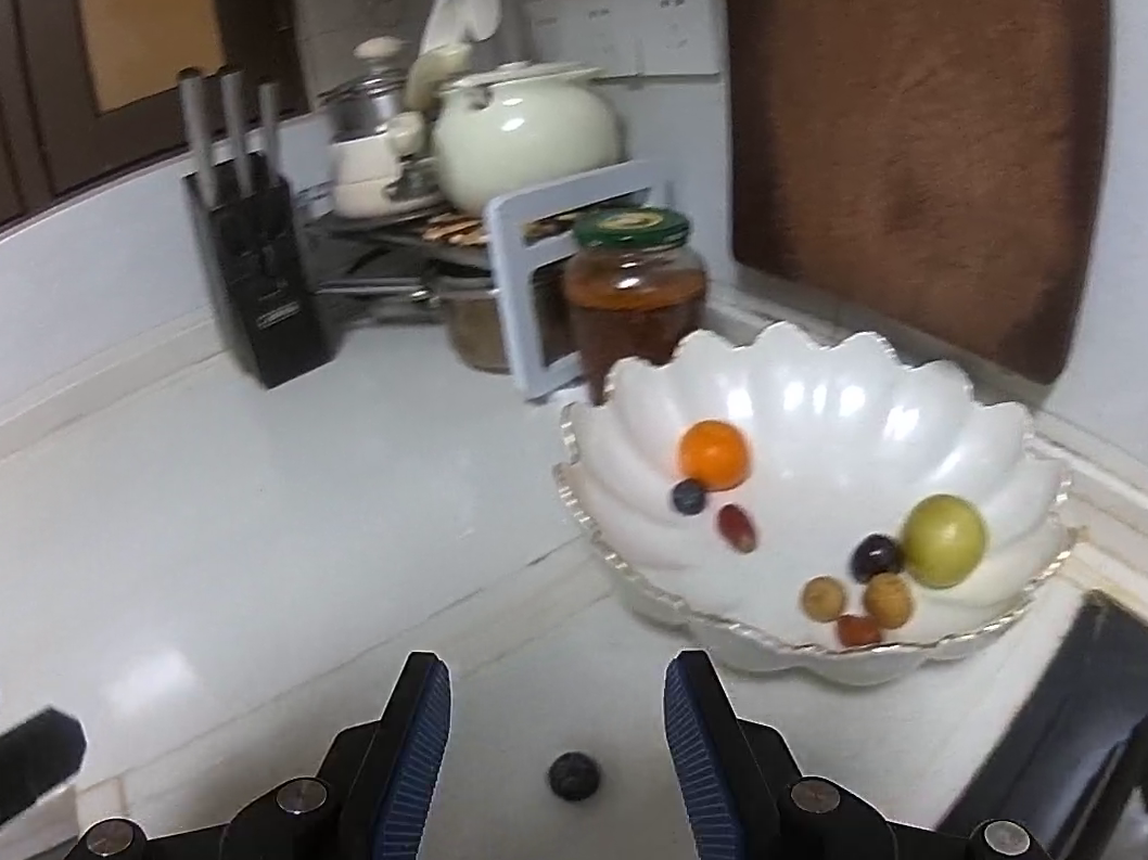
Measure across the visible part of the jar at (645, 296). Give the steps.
True size ~ 9.4 cm
Edge pixels: (570, 310), (707, 286)
Size in pixels = sqrt((707 - 570)**2 + (310 - 286)**2) = 139 px
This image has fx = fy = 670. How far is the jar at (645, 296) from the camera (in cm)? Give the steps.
Distance from the camera = focal length * true size / size in pixels = 670 * 9.4 / 139 = 45.3 cm
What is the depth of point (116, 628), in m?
0.37
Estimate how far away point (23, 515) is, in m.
0.50
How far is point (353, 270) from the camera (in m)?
0.74
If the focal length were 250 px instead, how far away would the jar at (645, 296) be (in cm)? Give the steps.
Distance from the camera = focal length * true size / size in pixels = 250 * 9.4 / 139 = 16.9 cm
